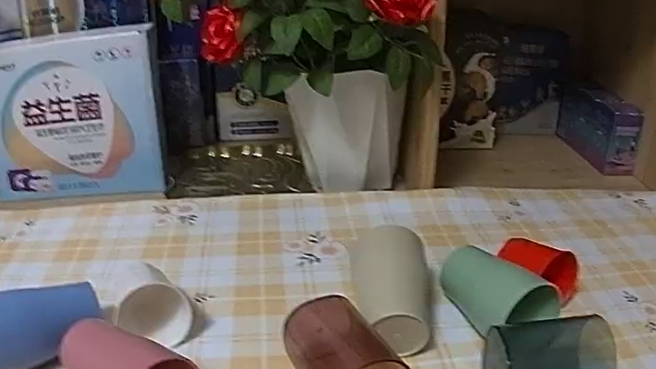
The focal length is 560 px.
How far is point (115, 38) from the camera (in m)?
0.706
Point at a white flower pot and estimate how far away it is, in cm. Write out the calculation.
Location: (348, 137)
Opposite edges: (296, 134), (401, 128)
Span in pixels = √((401 - 296)² + (134 - 128)²) = 105 px
Physical span ≈ 14.1 cm
Distance = focal length · physical span / span in pixels = 560 · 14.1 / 105 = 75.2 cm
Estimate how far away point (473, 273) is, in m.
0.475
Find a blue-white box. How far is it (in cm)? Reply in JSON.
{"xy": [66, 108], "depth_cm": 74.5}
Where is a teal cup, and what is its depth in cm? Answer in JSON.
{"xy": [490, 289], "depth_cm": 44.7}
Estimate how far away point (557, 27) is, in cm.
96.2
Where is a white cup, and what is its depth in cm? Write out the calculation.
Location: (152, 310)
Opposite edges: (111, 287), (193, 320)
Span in pixels = √((193 - 111)² + (320 - 287)²) = 88 px
Physical span ≈ 7.6 cm
Distance = focal length · physical span / span in pixels = 560 · 7.6 / 88 = 48.4 cm
